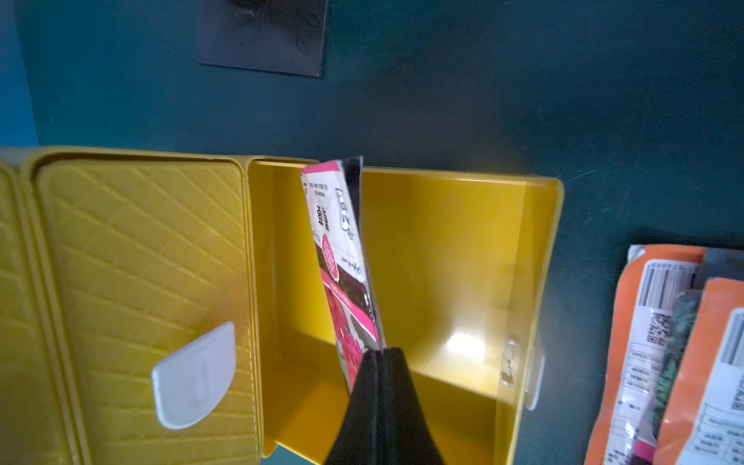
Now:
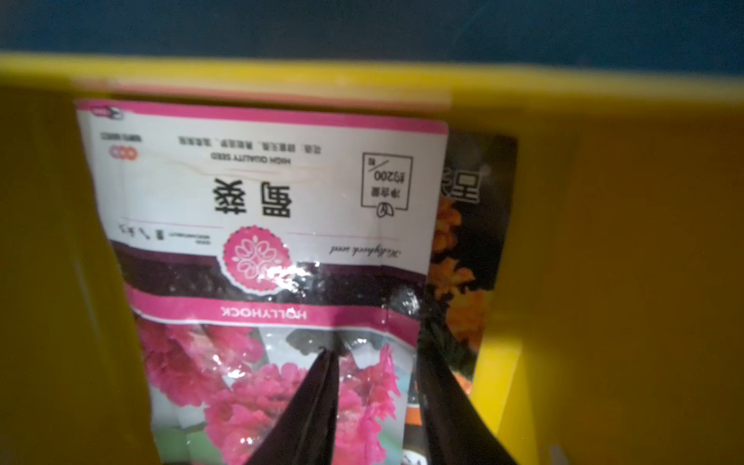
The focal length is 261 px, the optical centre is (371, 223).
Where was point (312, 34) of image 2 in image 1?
[396, 140]
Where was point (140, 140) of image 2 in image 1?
[325, 189]
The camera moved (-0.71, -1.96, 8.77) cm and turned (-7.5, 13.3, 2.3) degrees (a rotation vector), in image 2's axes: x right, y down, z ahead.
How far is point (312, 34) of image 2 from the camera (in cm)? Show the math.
In image 1: (396, 140)
Lens distortion: small, but non-square pixels can throw off triangulation
Depth by eye ≈ 8.6 cm
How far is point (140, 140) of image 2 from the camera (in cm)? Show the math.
In image 1: (325, 189)
Lens distortion: small
With the camera's turn undone = (325, 189) rotated by (7.5, -13.3, -2.3) degrees = (254, 153)
Disparity in x = 254 - 140 = 114 px
Pixels from centre = 254 - 371 = -117 px
Depth = (focal length * move right - pixels from centre * move ahead) / disparity = (261 * (-0.71) - (-117) * 8.77) / 114 = (-185.31 - (-1026.09)) / 114 = 840.78 / 114 = 7.4 cm
